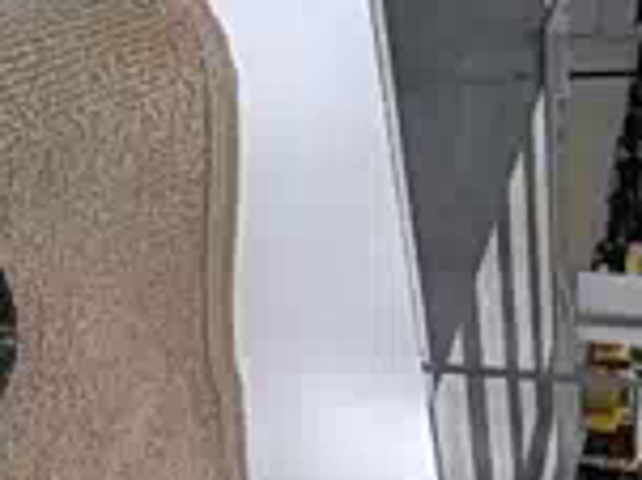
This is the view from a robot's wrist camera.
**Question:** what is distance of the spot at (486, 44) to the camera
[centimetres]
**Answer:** 483.0 cm

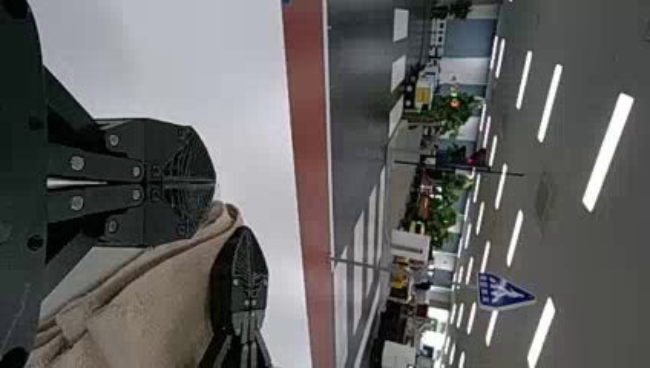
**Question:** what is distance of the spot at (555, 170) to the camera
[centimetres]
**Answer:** 488.5 cm

